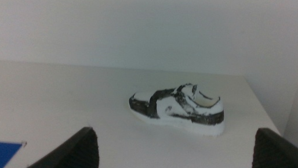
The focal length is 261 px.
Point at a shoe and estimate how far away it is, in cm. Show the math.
Position in the image: (178, 108)
Opposite edges: (132, 94), (224, 115)
Span in pixels = √((224 − 132)² + (115 − 94)²) = 94 px
Physical span ≈ 16.4 cm
Depth = focal length × physical span ÷ span in pixels = 261 × 16.4 ÷ 94 = 45.5 cm
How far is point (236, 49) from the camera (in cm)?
63.7
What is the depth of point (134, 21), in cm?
61.8
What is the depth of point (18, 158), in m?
0.36
